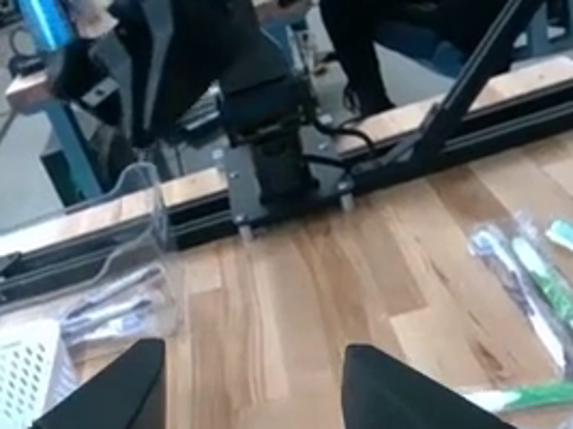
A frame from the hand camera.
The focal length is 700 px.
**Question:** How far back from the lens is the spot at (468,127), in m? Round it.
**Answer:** Approx. 0.76 m.

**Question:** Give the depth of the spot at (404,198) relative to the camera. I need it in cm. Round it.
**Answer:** Approx. 71 cm.

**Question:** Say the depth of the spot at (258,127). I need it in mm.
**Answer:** Approx. 688 mm.

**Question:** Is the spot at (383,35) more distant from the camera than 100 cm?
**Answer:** Yes.

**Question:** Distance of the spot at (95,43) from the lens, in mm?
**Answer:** Approx. 415 mm.

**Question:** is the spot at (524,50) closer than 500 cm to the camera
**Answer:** Yes.

